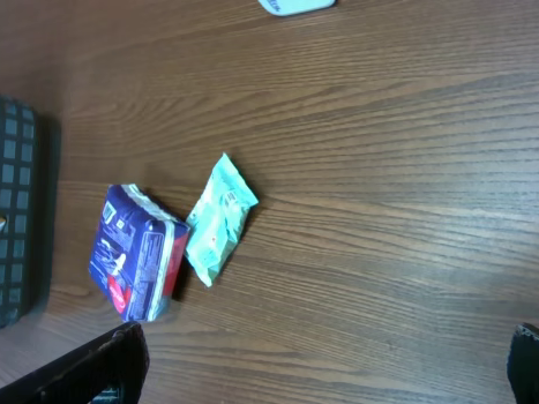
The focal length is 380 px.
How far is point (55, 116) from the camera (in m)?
0.635
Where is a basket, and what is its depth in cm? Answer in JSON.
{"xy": [7, 174], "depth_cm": 54.2}
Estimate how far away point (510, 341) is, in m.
0.306
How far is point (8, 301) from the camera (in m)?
0.539
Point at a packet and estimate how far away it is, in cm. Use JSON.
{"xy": [217, 217], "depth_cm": 42.0}
